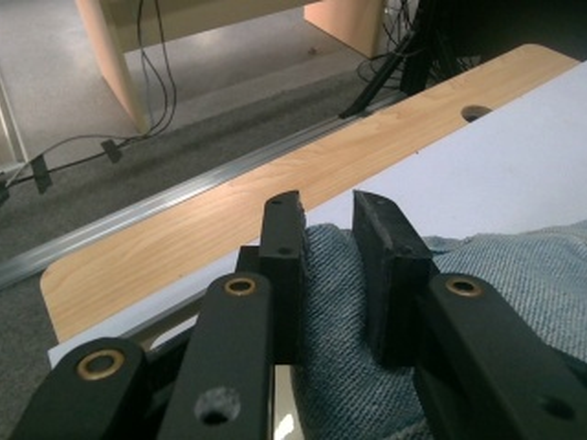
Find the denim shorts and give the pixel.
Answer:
(540, 283)

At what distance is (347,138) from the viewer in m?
0.503

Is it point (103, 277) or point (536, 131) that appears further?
point (536, 131)

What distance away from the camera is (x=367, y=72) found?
1.872m

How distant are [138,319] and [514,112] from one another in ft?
1.623

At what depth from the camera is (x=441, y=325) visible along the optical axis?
0.221 feet

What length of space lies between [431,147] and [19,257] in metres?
1.252

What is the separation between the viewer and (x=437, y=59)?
1591 mm

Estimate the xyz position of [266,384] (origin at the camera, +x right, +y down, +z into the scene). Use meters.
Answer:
(-0.004, 0.022, 0.053)

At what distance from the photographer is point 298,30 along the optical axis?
2155mm

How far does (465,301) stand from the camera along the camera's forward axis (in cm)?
6.9

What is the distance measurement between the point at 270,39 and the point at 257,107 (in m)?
0.618

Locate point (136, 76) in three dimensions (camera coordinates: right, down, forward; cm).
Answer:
(-63.0, -57.9, 158.3)

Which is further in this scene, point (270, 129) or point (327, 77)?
point (327, 77)

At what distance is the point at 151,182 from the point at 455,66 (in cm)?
123.6

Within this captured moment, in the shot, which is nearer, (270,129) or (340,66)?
(270,129)

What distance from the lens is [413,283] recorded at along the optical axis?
3.16 inches

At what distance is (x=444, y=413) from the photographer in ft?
0.215
